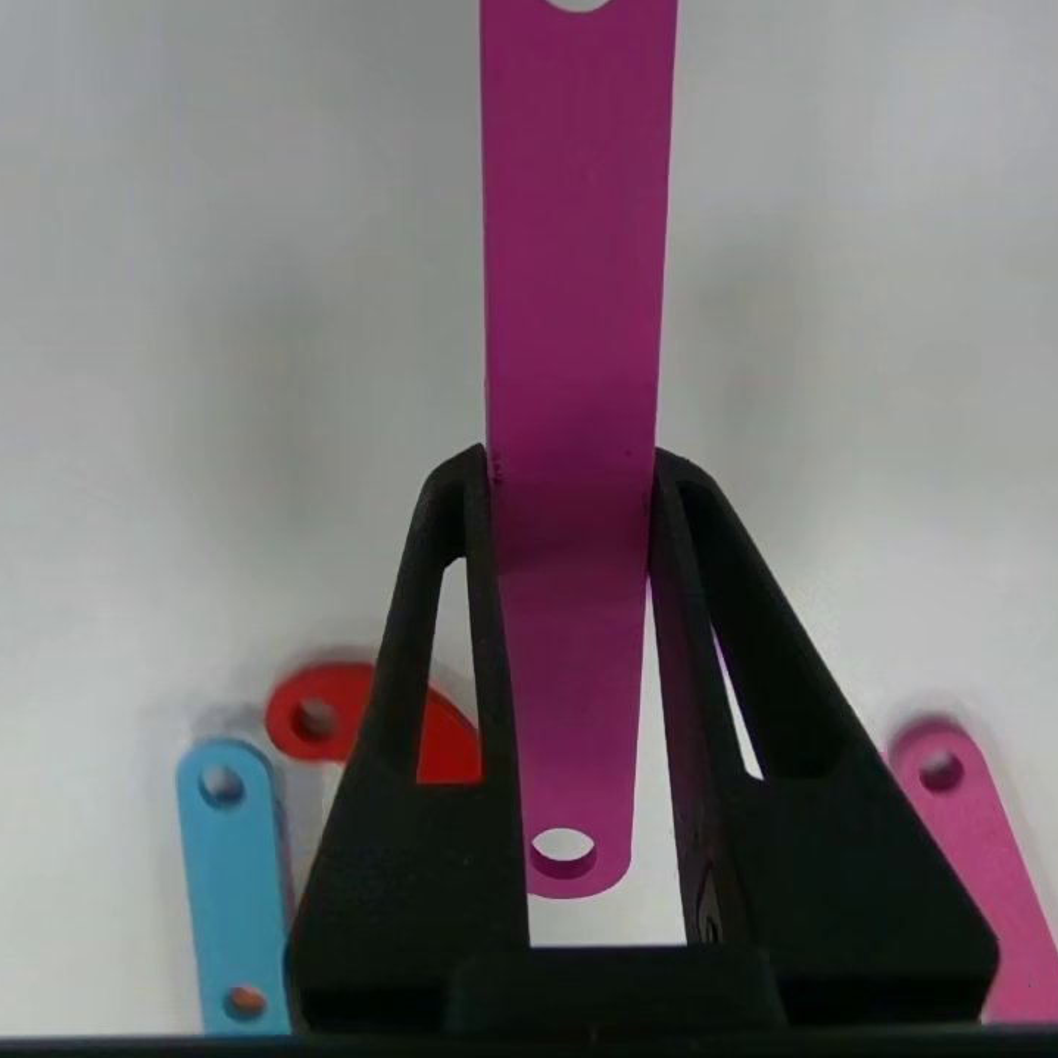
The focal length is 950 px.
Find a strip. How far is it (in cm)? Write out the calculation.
Position in the image: (579, 293)
Opposite edges: (487, 448), (654, 448)
Apparent span = 654 - 487 = 167 px
Real span ≈ 2.1 cm
Depth = focal length × real span / apparent span = 950 × 2.1 / 167 = 11.9 cm
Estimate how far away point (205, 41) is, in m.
0.184
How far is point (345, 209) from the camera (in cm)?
18.7
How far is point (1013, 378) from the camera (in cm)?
18.5
